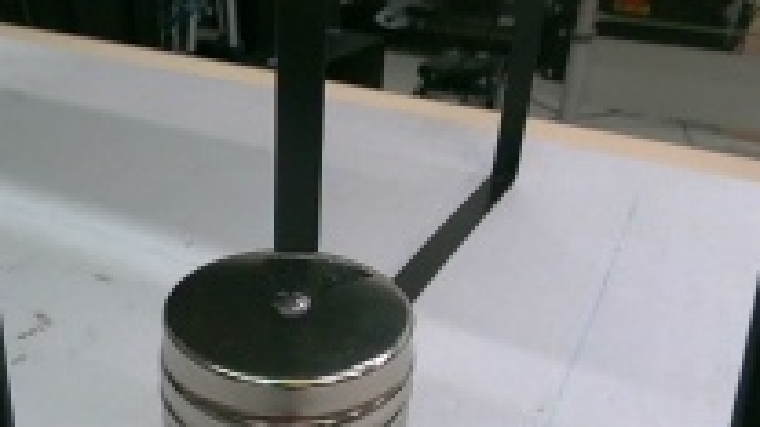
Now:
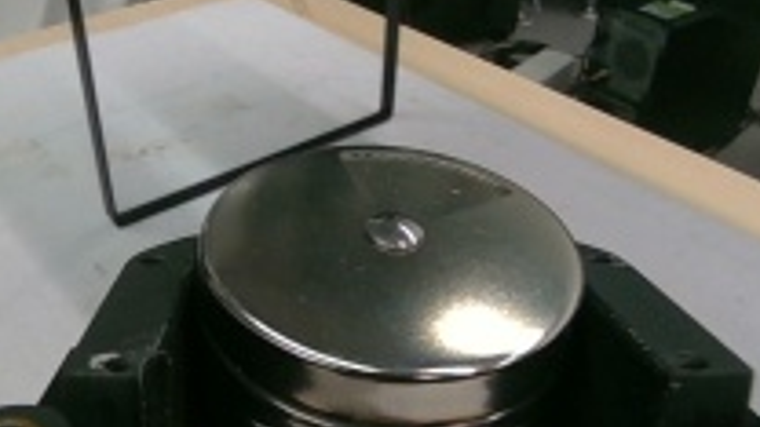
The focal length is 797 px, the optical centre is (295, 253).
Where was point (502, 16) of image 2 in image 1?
hidden
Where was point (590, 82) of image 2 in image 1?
hidden
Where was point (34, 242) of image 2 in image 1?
out of view
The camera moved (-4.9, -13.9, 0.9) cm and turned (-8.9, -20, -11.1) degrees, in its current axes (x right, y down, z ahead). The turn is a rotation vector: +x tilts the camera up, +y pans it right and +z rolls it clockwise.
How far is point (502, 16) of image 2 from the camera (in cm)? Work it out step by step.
Match in image 1: hidden, so can't triangulate
Depth ≈ 227.1 cm
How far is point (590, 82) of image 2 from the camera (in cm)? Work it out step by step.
Match in image 1: hidden, so can't triangulate
Depth ≈ 170.4 cm
